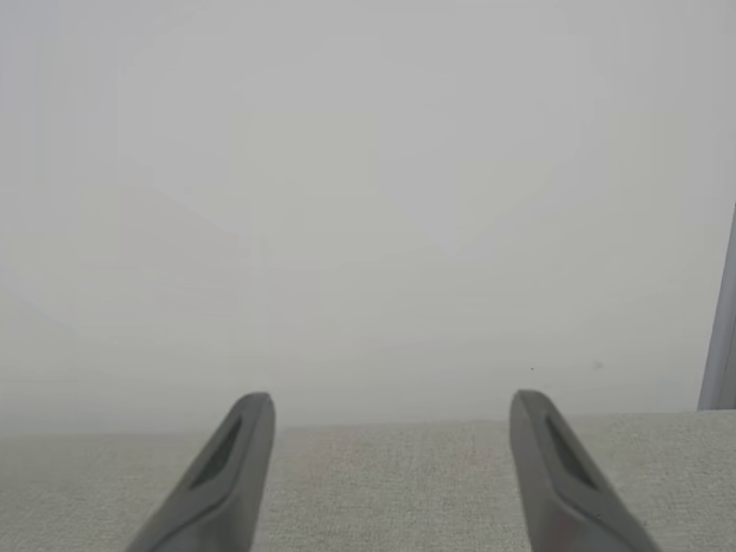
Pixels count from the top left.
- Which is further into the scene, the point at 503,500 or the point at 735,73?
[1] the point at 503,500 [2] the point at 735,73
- [2] the point at 735,73
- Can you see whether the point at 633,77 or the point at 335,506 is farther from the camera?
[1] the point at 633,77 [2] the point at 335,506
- [1] the point at 633,77
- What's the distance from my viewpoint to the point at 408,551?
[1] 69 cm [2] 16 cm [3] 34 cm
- [3] 34 cm
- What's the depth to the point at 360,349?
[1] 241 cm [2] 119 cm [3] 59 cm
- [3] 59 cm
